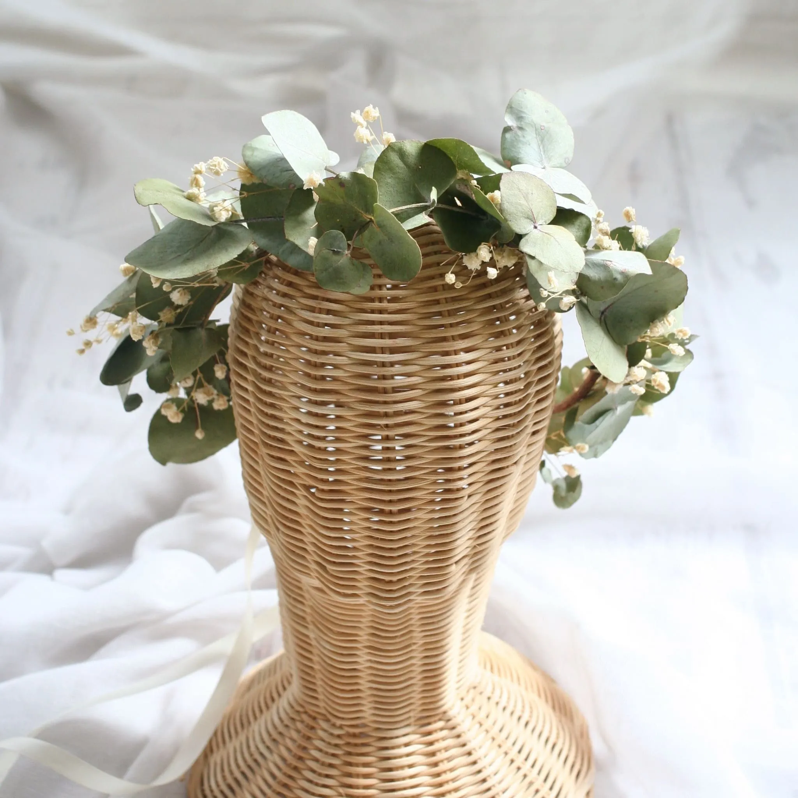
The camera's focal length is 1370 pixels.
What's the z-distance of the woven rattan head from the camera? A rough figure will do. Close to 65 cm.
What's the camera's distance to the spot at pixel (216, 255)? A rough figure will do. That's 63 cm.
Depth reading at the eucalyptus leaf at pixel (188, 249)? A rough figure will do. About 63 cm from the camera.
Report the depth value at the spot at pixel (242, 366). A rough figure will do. Its depth is about 67 cm.
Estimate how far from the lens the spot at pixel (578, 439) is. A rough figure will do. Maybe 74 cm.
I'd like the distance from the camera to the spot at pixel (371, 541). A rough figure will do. The spot at pixel (371, 541) sits about 67 cm away.
